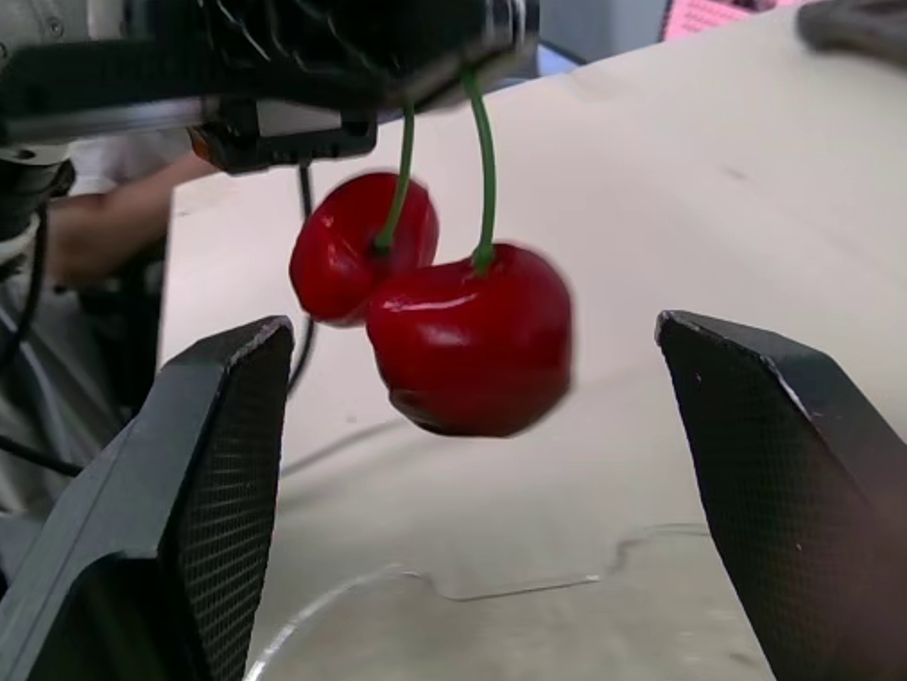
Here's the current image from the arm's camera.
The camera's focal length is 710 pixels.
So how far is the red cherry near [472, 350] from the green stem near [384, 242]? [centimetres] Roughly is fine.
Roughly 4 centimetres
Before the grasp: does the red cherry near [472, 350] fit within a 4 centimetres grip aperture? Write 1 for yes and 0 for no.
1
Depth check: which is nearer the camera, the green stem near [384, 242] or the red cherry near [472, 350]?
The red cherry
